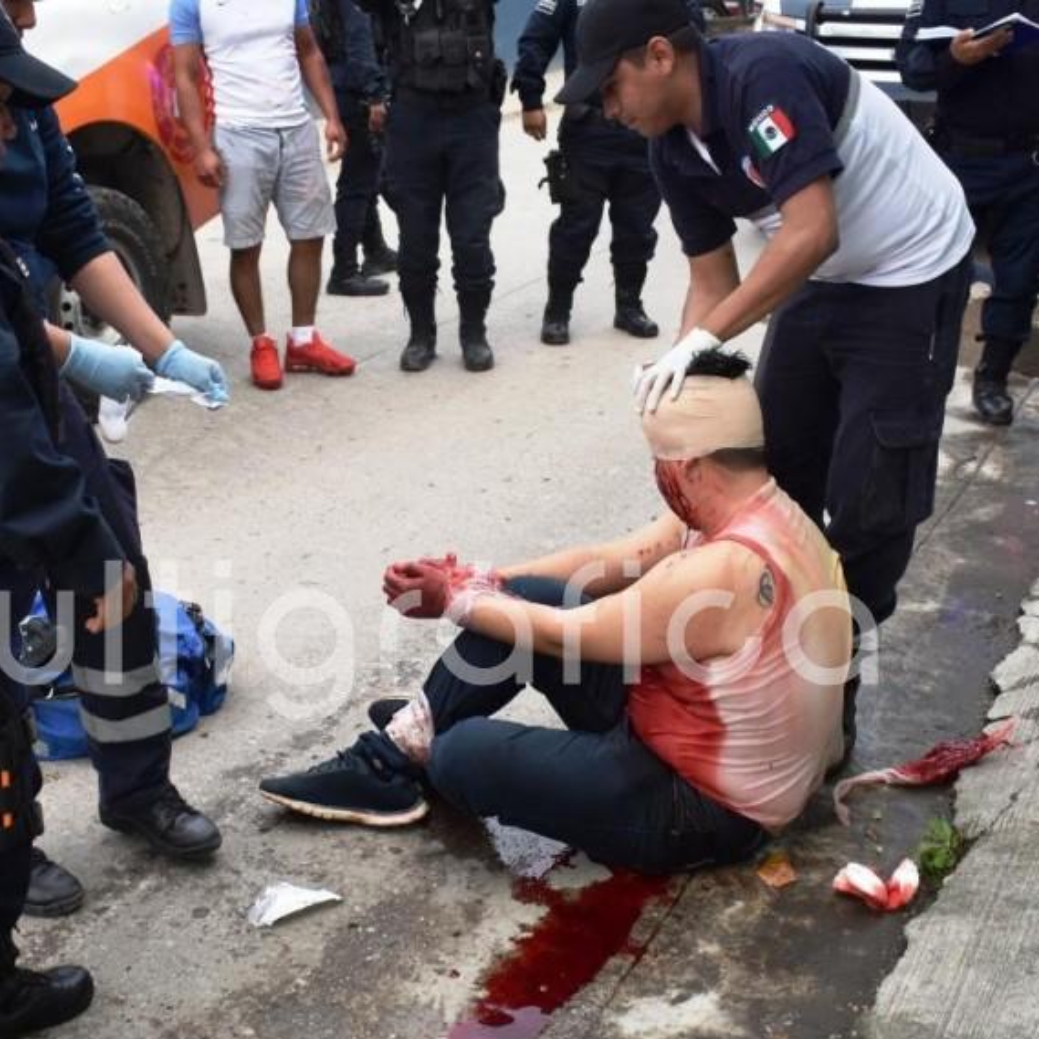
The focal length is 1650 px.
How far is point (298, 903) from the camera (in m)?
3.334
